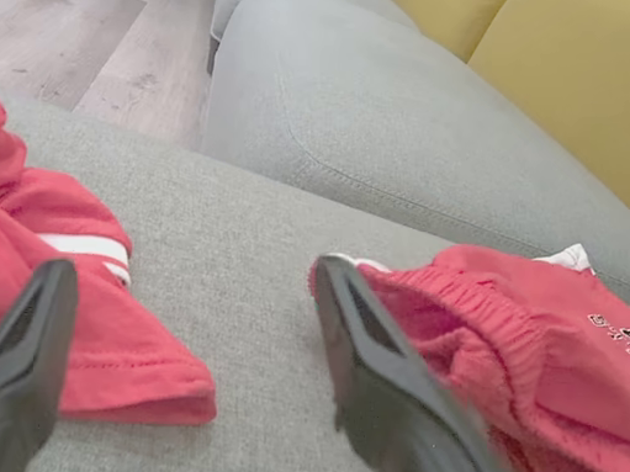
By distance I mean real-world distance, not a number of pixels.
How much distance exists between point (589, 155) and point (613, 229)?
0.380 meters

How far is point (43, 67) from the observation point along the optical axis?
126.7cm

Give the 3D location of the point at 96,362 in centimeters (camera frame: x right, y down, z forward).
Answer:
(-6.4, 3.8, 17.0)

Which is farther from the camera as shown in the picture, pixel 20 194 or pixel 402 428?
pixel 20 194

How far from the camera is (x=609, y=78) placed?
1148 millimetres

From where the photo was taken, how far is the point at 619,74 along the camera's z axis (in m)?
1.131

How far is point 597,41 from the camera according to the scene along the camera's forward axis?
4.003 feet

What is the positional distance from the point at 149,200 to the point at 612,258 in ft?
1.915

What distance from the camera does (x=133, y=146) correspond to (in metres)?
0.335

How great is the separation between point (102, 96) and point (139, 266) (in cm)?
116.1

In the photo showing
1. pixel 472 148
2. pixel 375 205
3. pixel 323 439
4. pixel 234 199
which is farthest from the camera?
pixel 472 148

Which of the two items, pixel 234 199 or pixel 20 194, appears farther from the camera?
pixel 234 199

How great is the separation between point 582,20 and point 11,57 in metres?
1.184

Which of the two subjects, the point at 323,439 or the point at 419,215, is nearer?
the point at 323,439

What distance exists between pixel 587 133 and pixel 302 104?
655 millimetres

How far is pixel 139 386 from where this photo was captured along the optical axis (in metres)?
0.171

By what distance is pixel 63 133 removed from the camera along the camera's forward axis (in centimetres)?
31.0

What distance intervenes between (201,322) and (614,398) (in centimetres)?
13.8

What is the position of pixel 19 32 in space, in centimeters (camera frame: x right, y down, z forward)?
(-72.3, -50.6, 137.2)

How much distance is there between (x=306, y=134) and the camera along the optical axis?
63.7 cm

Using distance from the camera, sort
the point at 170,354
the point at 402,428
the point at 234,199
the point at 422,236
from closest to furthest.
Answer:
the point at 402,428 < the point at 170,354 < the point at 234,199 < the point at 422,236

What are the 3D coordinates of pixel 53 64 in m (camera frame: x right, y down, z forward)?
(-0.598, -0.398, 1.303)

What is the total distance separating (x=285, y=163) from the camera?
61.5 centimetres
